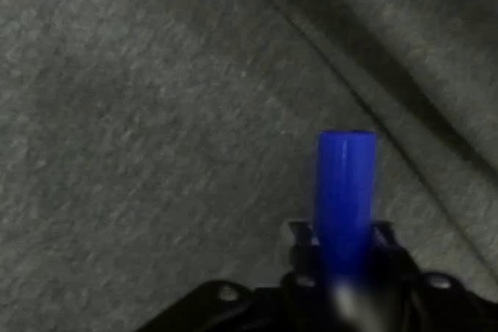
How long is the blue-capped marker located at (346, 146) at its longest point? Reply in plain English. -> Estimated 4.3 cm.
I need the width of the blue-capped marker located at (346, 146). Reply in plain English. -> Something like 1.6 cm.
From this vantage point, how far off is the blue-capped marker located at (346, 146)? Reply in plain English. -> 15.2 cm, roughly.
